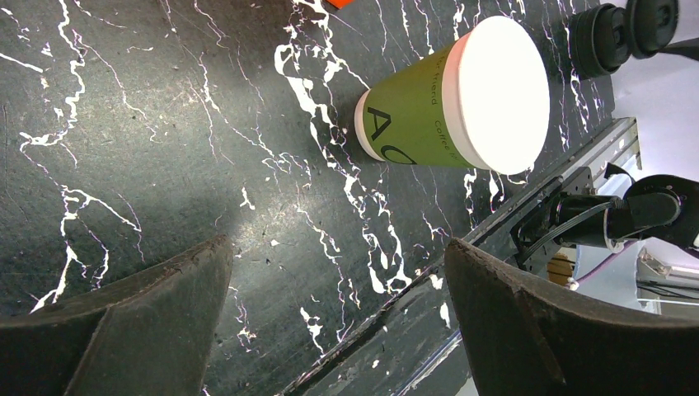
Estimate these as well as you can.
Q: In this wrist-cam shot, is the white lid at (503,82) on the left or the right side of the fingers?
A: Right, judging by the image.
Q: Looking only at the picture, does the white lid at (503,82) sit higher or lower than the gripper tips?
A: In the picture, the white lid at (503,82) appears higher than the gripper tips.
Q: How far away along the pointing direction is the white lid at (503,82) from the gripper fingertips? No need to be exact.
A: Around 4in to go.
